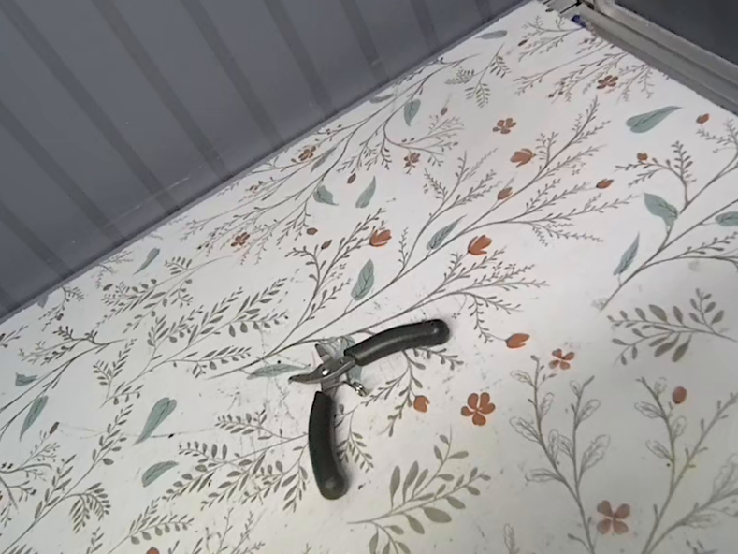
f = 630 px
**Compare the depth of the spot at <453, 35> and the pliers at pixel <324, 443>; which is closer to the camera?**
Weighing the spot at <453, 35> against the pliers at pixel <324, 443> for camera distance, the nearer is the pliers at pixel <324, 443>.

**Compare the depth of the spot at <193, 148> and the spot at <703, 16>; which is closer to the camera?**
Weighing the spot at <193, 148> against the spot at <703, 16> for camera distance, the nearer is the spot at <703, 16>.

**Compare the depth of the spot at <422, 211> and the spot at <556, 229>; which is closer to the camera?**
Weighing the spot at <422, 211> against the spot at <556, 229> for camera distance, the nearer is the spot at <556, 229>.

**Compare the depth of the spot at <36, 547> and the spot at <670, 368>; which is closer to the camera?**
Weighing the spot at <36, 547> against the spot at <670, 368> for camera distance, the nearer is the spot at <670, 368>.

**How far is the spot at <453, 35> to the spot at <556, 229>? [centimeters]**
The distance of the spot at <453, 35> from the spot at <556, 229> is about 29.8cm.

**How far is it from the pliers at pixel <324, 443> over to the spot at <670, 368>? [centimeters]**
The actual distance between the pliers at pixel <324, 443> and the spot at <670, 368> is close to 16.7cm.

